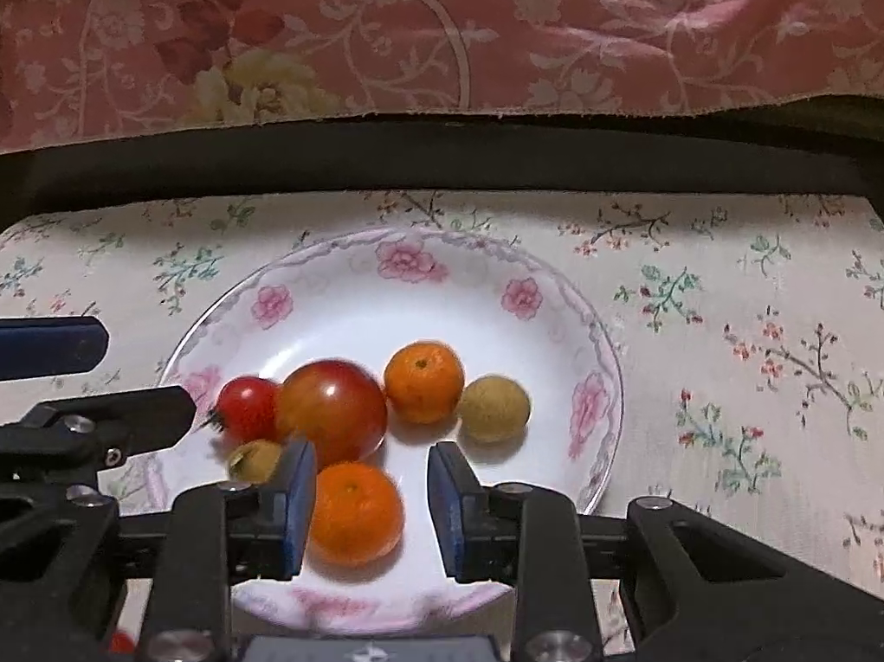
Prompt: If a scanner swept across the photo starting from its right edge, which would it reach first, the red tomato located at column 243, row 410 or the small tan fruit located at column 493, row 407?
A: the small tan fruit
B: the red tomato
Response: A

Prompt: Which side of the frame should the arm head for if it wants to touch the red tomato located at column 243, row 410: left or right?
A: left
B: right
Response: A

